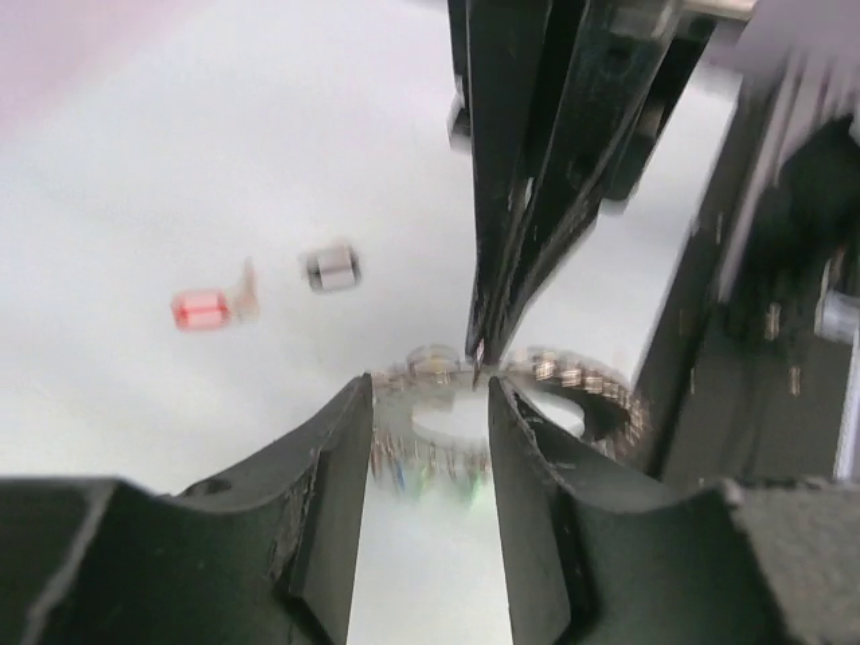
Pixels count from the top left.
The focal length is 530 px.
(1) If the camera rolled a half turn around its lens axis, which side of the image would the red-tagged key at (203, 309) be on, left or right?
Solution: right
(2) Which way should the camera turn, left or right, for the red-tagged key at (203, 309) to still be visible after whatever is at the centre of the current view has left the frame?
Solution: left
